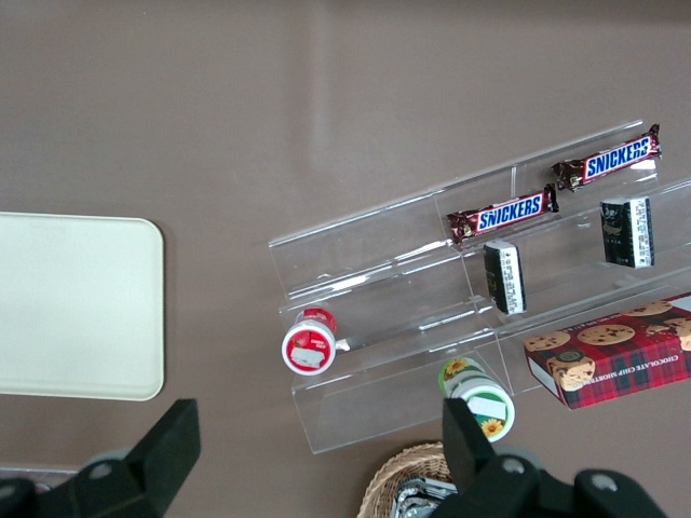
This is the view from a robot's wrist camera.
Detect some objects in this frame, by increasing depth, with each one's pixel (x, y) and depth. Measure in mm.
- white green lid jar: [493, 410], 341 mm
- red white bottle: [309, 348], 416 mm
- small black box: [626, 223], 424 mm
- small black box: [502, 262], 433 mm
- Snickers candy bar: [464, 225], 499 mm
- silver foil packet: [415, 496], 566 mm
- wicker basket: [427, 460], 585 mm
- clear plastic organizer: [405, 300], 588 mm

